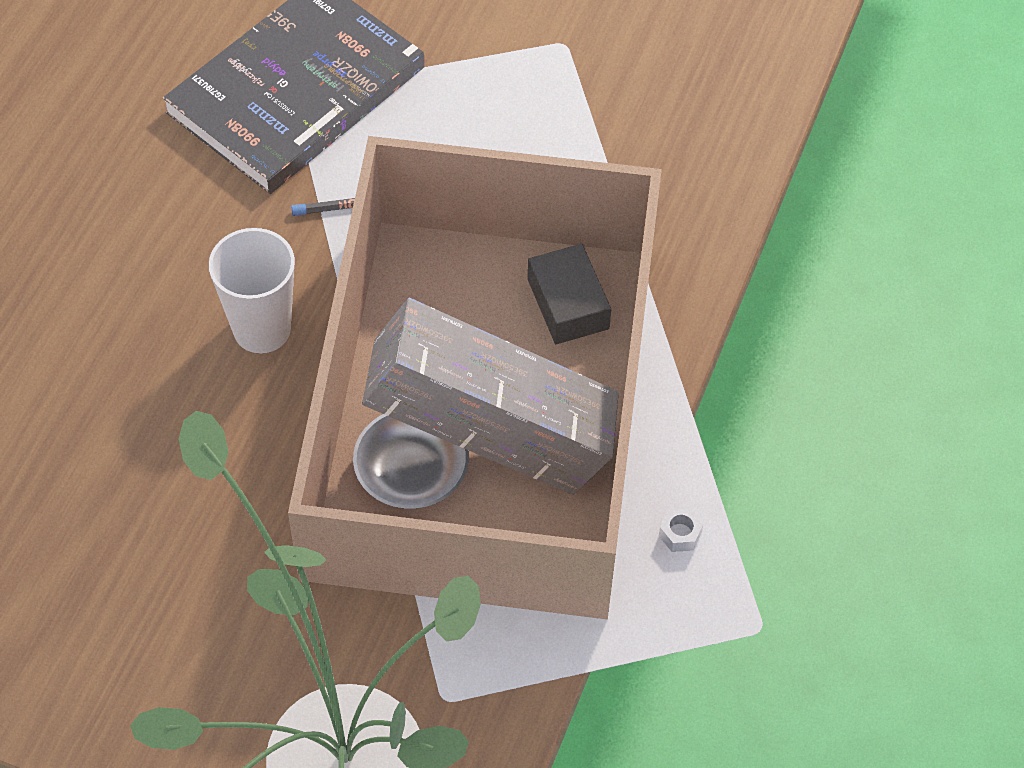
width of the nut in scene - 0.1 feet
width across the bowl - 0.3 feet
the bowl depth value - 6.0 feet
